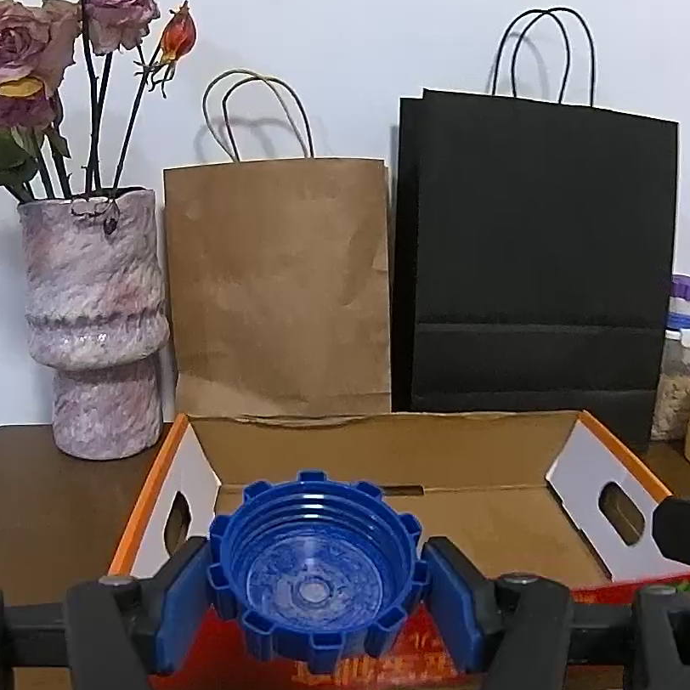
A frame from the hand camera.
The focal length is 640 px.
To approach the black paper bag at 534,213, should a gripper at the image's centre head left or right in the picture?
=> right
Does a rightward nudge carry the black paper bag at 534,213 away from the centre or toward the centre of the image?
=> away from the centre
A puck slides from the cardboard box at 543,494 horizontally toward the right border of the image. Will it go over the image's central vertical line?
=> no
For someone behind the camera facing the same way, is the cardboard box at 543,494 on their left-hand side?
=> no
